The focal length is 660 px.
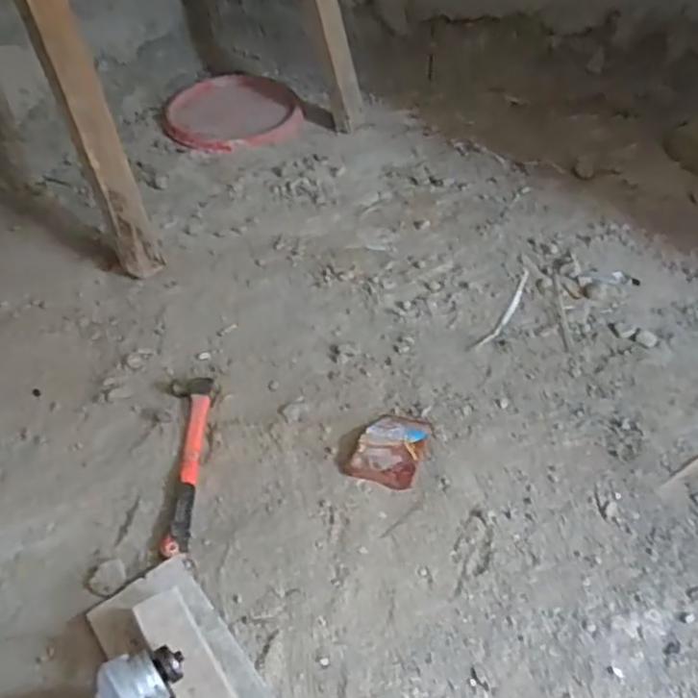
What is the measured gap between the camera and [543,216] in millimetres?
1112

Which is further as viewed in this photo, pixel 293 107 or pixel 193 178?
pixel 293 107

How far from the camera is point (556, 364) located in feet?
2.83

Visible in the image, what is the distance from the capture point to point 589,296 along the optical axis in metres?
0.96

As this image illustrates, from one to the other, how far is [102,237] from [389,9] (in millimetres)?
773

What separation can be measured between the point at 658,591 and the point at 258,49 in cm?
145.6

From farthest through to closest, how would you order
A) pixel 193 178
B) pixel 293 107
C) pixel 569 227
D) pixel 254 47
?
1. pixel 254 47
2. pixel 293 107
3. pixel 193 178
4. pixel 569 227

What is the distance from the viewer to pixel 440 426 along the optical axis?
79.5 cm

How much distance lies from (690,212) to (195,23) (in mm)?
1201

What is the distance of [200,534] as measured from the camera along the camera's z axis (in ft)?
2.28

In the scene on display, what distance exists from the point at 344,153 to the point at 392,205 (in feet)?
0.71

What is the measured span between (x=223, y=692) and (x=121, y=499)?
28.6 cm

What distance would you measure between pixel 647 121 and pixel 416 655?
117.0 cm

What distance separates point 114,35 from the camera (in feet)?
4.39

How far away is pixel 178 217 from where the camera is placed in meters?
1.17

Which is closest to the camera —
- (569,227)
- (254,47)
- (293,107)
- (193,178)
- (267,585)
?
(267,585)

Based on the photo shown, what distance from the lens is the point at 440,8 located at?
4.358ft

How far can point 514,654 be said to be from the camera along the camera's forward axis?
600mm

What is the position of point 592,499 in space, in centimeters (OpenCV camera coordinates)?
(26.5, 16.4, 71.6)

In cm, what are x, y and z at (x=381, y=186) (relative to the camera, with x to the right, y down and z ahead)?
(6.0, -30.2, 121.8)

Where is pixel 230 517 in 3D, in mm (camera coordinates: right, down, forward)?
(-128, 182, 710)

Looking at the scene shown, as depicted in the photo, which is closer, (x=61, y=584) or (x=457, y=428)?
(x=61, y=584)

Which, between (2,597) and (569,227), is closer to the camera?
(2,597)
